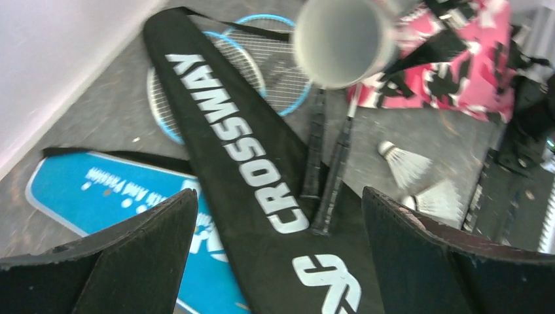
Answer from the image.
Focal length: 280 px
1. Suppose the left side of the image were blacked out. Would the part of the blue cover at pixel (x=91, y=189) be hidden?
Yes
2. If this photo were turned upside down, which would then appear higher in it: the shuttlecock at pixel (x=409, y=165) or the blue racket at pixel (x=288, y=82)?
The shuttlecock
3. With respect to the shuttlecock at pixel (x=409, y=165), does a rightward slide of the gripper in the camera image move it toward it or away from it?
Toward it
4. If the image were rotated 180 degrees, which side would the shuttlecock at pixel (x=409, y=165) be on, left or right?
Left
